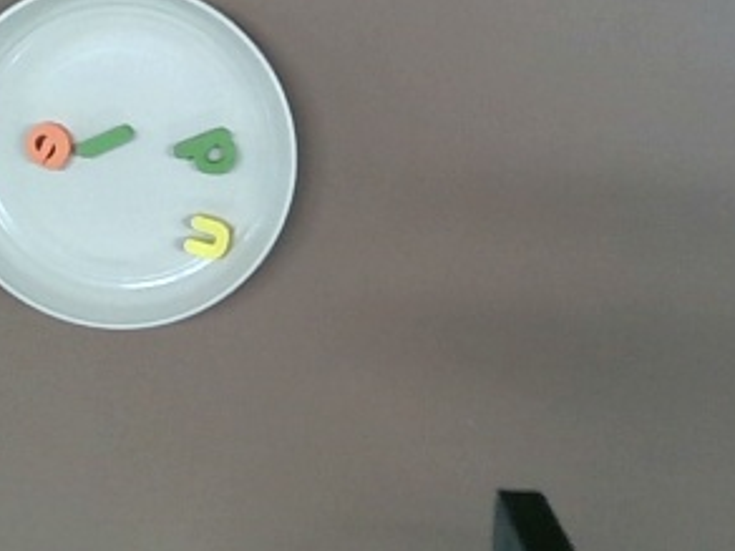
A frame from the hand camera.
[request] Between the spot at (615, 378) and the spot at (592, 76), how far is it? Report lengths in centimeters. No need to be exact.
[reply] 19
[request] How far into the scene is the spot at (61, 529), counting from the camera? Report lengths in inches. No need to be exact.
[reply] 24
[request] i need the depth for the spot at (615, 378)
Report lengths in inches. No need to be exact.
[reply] 24
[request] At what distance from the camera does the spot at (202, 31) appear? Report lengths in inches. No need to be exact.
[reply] 20
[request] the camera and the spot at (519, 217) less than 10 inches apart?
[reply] no
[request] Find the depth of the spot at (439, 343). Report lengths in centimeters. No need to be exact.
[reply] 60
